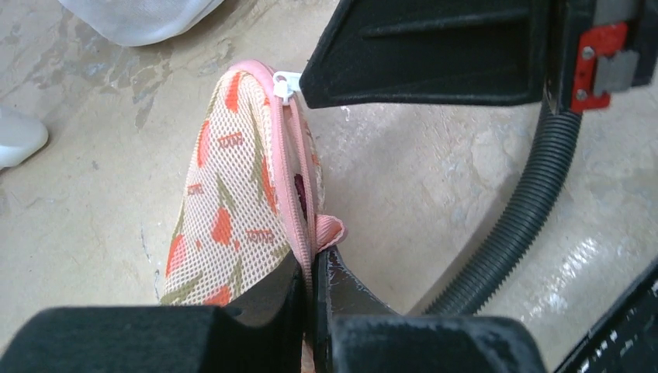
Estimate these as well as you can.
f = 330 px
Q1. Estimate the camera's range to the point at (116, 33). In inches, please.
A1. 11 inches

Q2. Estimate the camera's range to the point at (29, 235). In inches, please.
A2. 12 inches

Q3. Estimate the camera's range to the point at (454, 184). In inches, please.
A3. 10 inches

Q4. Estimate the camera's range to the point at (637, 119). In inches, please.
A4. 9 inches

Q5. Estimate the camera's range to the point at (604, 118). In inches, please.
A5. 9 inches

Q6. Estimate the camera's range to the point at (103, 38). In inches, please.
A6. 14 inches

